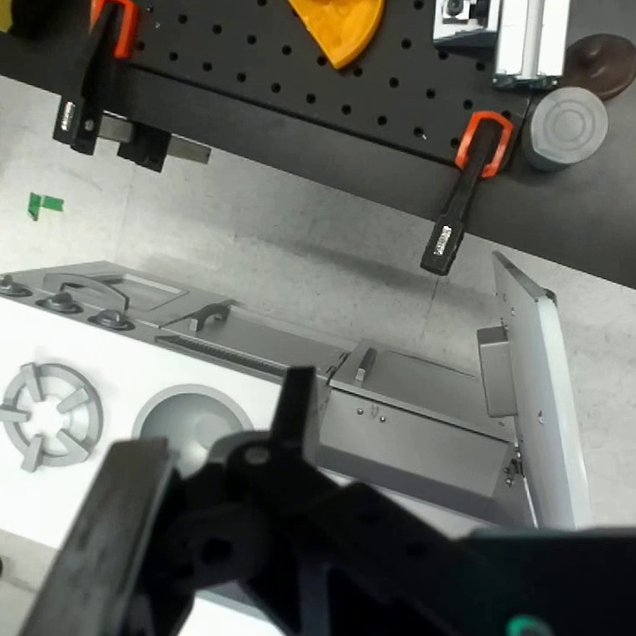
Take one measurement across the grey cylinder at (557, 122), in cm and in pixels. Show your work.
Actual size ≈ 4.4 cm
Endpoints: (541, 98), (583, 160)
Apparent size = sqrt((583 - 541)^2 + (160 - 98)^2) = 75 px
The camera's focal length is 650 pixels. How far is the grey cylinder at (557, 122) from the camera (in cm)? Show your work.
Depth = focal length * actual size / apparent size = 650 * 4.4 / 75 = 38.1 cm
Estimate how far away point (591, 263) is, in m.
0.447
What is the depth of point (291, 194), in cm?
120.0
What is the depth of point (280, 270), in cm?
123.5
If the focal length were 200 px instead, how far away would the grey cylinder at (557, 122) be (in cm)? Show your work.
Depth = focal length * actual size / apparent size = 200 * 4.4 / 75 = 11.7 cm
